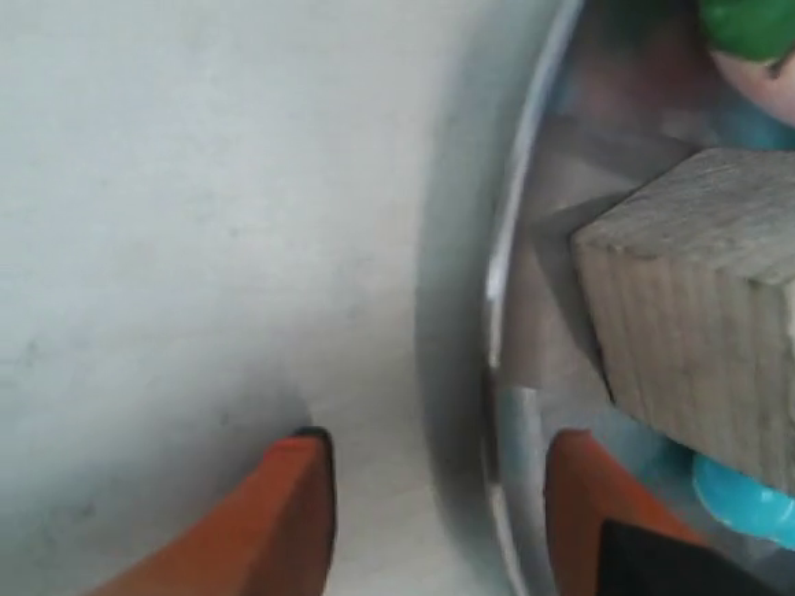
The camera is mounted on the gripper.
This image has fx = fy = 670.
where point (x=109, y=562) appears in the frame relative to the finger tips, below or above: below
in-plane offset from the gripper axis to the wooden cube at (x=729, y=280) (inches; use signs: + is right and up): (+1.9, +1.4)
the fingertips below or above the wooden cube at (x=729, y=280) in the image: below
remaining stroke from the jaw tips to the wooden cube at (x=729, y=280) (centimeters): 0.7
